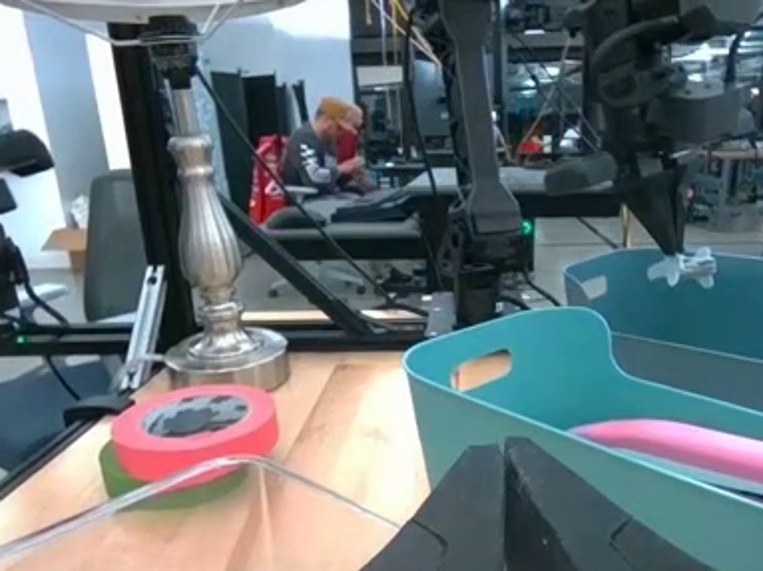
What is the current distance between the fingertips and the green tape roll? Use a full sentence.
The straight-line distance between the gripper tips and the green tape roll is 42.7 cm.
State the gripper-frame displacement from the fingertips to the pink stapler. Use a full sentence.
The three-part move needed to put the fingertips on the pink stapler is 15.4 cm to the right, 12.3 cm down and 20.8 cm forward.
